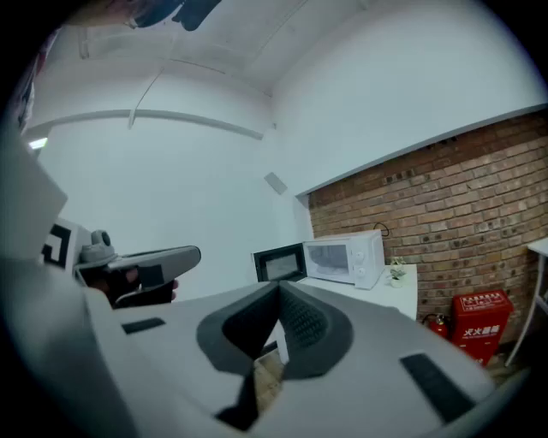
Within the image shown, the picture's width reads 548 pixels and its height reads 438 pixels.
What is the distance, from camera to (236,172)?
1.07m

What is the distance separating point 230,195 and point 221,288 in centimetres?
71.8

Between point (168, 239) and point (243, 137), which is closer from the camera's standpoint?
point (168, 239)

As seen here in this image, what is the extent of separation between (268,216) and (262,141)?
2.699 feet

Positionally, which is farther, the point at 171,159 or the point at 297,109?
the point at 297,109

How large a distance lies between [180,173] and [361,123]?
4.242 feet

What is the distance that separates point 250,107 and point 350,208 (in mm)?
1561

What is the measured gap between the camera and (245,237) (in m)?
1.01

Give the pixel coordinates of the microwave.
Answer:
(346, 257)

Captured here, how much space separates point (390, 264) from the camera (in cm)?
64.6

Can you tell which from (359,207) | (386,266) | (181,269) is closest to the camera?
(181,269)

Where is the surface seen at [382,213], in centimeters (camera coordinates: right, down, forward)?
(70.0, -3.6, 72.9)

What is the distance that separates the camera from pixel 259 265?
64.6 cm

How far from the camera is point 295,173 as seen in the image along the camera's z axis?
113.4cm

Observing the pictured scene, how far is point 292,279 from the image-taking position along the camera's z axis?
750mm

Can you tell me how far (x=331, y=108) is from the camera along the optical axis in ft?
2.51

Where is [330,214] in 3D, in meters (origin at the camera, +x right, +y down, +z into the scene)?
(0.455, -0.039, 1.061)

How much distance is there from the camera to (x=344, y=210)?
0.96 meters
